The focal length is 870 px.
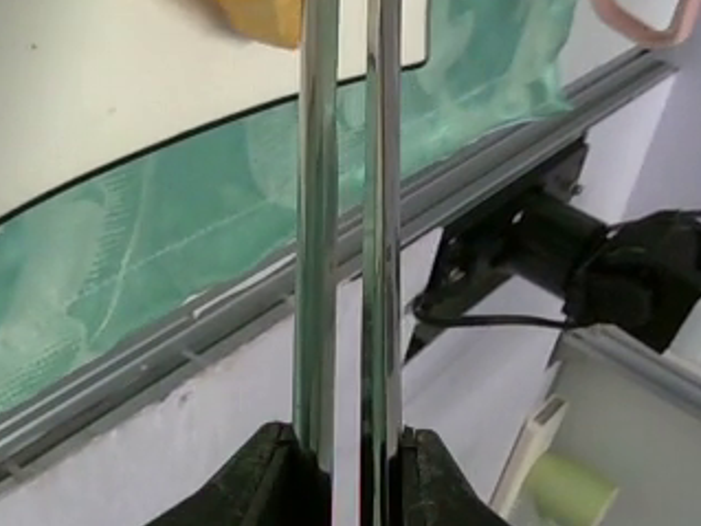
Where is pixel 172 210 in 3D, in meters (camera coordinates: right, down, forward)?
(-0.065, -0.019, 0.322)

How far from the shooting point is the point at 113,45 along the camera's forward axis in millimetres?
251

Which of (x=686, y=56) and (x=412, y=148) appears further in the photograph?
(x=686, y=56)

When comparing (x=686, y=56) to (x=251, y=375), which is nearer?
(x=251, y=375)

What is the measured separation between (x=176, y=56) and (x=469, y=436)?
654mm

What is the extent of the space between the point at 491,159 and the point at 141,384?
0.29m

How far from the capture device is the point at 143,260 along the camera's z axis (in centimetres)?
32.1

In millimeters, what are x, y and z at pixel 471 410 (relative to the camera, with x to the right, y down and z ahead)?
(116, 141, 815)

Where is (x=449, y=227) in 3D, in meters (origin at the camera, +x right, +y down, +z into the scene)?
(0.063, -0.021, 0.547)

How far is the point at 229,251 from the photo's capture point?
36.0 centimetres

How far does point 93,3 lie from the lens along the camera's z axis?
0.24 metres

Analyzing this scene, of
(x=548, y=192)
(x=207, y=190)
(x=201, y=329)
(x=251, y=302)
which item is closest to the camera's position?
(x=207, y=190)

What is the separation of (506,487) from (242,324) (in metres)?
0.76

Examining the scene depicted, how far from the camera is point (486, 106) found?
487 mm

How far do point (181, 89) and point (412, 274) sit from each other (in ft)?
0.90

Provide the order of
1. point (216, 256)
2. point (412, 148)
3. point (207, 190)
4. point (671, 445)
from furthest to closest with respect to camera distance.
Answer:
1. point (671, 445)
2. point (412, 148)
3. point (216, 256)
4. point (207, 190)

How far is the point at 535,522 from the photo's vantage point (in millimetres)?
1129

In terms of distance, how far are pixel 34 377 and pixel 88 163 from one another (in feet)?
0.29

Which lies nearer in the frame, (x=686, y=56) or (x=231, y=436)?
(x=231, y=436)

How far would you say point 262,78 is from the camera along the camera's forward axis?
1.023 feet

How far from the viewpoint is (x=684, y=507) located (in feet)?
3.31

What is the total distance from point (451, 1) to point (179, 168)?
16.9cm

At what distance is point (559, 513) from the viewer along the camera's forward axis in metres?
1.09
